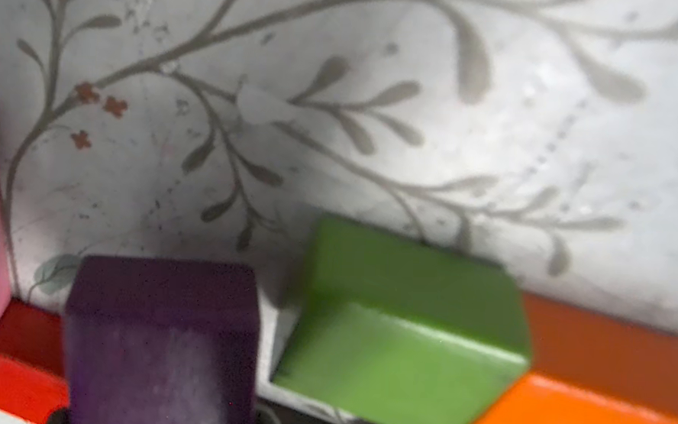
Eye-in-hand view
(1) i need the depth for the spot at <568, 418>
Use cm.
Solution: 9.6 centimeters.
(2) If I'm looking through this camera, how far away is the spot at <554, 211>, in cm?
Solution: 8.8 centimeters.
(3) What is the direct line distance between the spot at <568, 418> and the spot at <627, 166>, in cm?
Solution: 3.7 centimeters.
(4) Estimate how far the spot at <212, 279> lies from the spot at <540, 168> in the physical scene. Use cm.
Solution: 4.9 centimeters.
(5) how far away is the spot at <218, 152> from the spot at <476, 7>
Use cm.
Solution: 4.1 centimeters.
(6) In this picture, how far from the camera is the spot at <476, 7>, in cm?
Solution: 6.7 centimeters.
